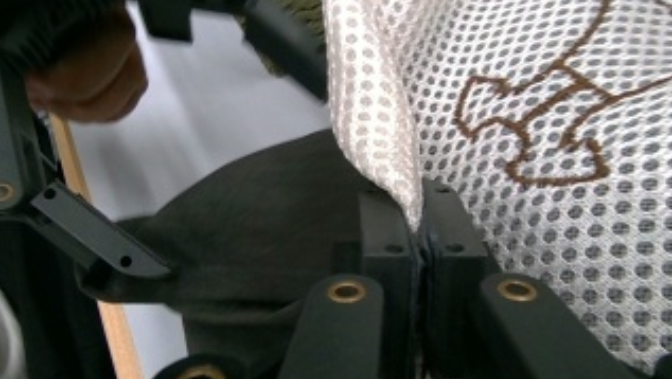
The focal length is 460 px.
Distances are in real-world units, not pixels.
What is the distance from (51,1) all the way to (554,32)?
0.157 meters

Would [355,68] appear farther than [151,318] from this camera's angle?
No

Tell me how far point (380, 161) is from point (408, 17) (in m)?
0.056

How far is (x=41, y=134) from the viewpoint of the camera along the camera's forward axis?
15.3cm

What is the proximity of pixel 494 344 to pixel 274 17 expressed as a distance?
5.94 inches

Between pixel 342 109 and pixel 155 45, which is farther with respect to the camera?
pixel 155 45

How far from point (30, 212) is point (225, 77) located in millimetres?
181

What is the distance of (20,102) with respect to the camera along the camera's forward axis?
143mm

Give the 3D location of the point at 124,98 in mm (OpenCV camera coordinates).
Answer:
(-89, -38, 199)

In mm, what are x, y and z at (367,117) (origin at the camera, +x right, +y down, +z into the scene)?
(7, -15, 94)

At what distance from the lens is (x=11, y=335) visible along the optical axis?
0.899 feet

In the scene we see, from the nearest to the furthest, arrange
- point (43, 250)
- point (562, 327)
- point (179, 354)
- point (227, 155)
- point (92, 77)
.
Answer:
1. point (562, 327)
2. point (92, 77)
3. point (179, 354)
4. point (227, 155)
5. point (43, 250)

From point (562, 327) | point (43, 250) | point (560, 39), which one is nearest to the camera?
point (562, 327)

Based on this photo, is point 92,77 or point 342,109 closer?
point 342,109

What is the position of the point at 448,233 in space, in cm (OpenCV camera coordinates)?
(2.0, 0.8, 8.0)

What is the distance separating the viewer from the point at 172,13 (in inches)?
6.85

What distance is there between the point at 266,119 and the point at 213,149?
36 millimetres

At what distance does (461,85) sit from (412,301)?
3.28 inches

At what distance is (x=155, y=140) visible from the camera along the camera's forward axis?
0.917 feet

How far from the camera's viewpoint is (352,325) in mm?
61

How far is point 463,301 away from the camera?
0.243 ft

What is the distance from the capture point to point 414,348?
0.080m

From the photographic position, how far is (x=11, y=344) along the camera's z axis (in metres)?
0.271
